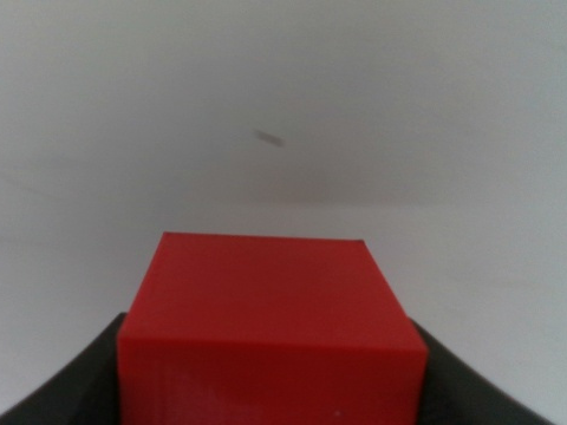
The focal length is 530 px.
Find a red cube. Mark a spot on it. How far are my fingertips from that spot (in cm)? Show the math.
Where the fingertips would meet: pixel (260, 354), depth ≈ 11.9 cm
Red cube: pixel (268, 338), depth ≈ 9.3 cm
Forward = object depth − fingertip depth = 9.3 − 11.9 = -2.6 cm
Right of the fingertips ≈ 0.0 cm
Down from the fingertips ≈ -1.0 cm
Straight-line distance = √(forward² + right² + down²) = √((-2.6)² + 0.0² + (-1.0)²) = 2.8 cm
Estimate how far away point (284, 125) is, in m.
0.183
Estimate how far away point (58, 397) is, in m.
0.081
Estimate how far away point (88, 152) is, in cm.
18.7
